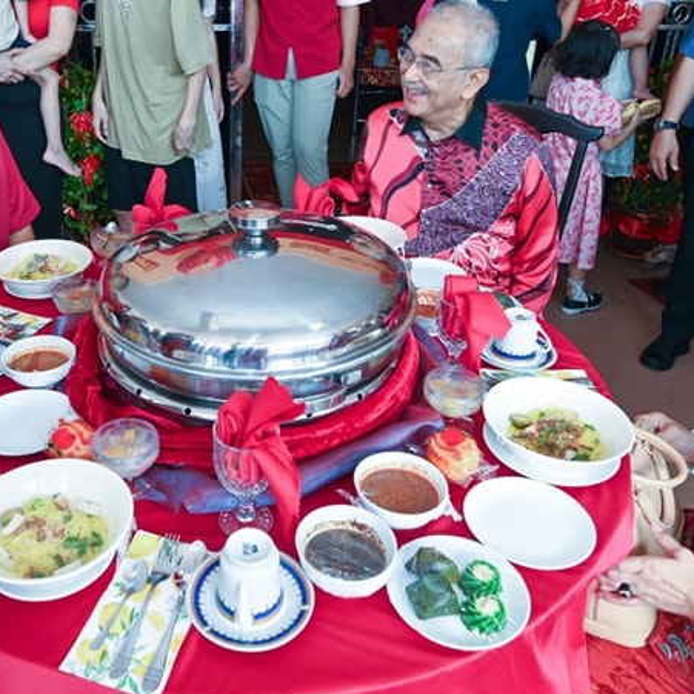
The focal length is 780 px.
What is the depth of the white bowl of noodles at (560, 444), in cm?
150.4
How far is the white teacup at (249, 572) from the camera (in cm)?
107.7
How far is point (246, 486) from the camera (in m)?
1.275
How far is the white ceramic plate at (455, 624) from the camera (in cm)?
113.2
